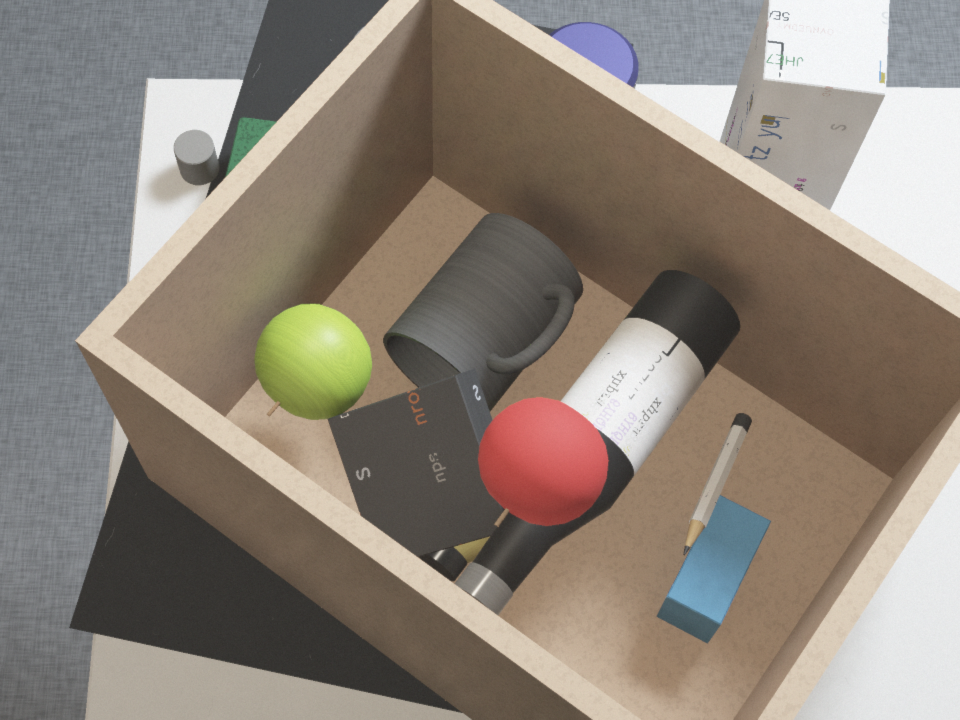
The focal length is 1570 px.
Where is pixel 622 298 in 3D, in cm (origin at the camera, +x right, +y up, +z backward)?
(9.6, 4.2, -105.9)

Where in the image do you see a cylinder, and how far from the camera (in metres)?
(196, 157), 1.066 metres

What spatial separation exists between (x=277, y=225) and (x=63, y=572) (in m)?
0.985

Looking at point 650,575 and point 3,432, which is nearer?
point 650,575

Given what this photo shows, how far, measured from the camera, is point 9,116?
6.565 feet

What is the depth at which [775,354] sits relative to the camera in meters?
0.984

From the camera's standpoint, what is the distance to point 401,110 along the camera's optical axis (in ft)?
3.184

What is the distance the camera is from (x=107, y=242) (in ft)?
6.346

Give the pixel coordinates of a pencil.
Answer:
(717, 478)

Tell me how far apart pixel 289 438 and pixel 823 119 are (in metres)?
0.391

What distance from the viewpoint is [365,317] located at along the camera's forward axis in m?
1.053

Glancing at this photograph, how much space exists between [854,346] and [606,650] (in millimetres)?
240

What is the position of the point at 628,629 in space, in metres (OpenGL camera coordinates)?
(0.092, -0.167, -0.974)

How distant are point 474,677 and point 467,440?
13.8 centimetres

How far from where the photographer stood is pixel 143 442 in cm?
91.5

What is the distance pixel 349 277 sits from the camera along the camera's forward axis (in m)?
1.064

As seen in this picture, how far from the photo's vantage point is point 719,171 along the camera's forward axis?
858 mm

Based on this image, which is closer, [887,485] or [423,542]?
[423,542]

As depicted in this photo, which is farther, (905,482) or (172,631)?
(172,631)
